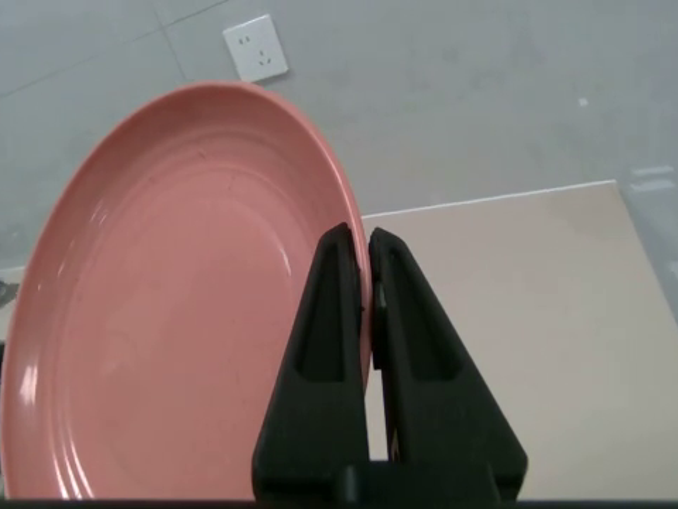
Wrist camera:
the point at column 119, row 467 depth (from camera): 0.153 meters
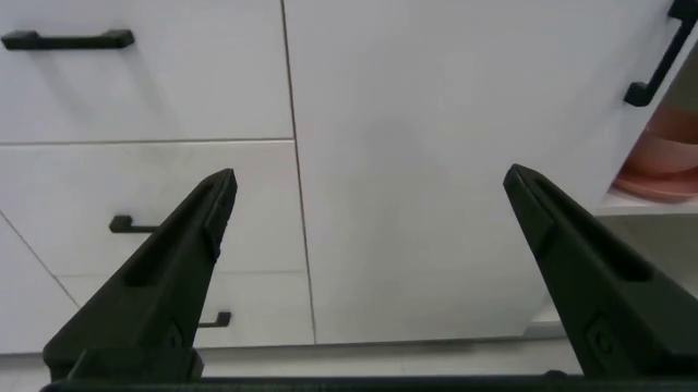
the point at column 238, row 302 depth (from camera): 0.552 meters
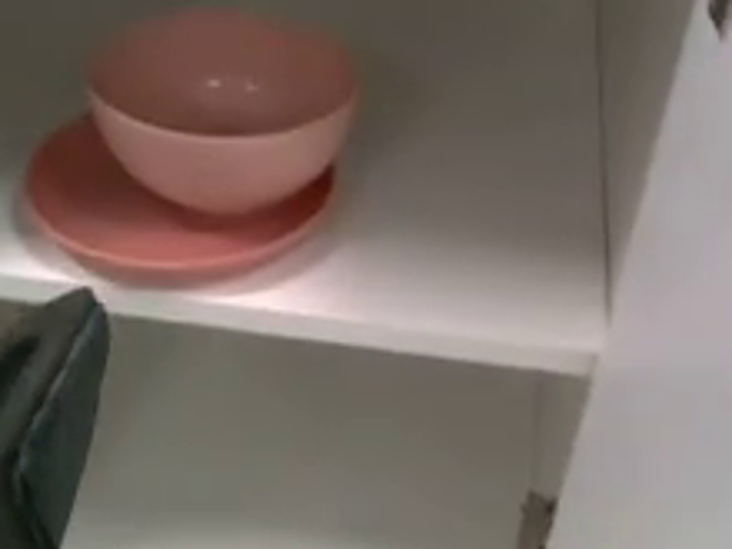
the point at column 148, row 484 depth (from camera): 0.781 meters
